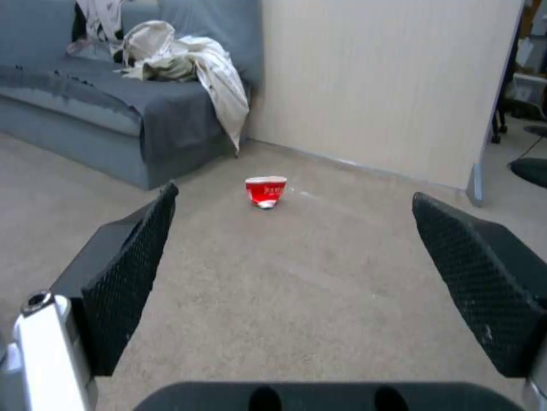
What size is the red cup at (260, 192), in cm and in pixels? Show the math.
Real size ~ 13.2 cm
Endpoints: (248, 193), (283, 191)
Apparent size = sqrt((283 - 248)**2 + (193 - 191)**2) = 35 px
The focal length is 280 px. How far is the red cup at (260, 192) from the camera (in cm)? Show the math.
Distance from the camera = focal length * real size / apparent size = 280 * 13.2 / 35 = 105.6 cm
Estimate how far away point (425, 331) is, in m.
0.618
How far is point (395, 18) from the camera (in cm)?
120.0
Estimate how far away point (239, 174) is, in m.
1.265
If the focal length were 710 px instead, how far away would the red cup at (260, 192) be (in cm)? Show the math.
Distance from the camera = focal length * real size / apparent size = 710 * 13.2 / 35 = 267.8 cm
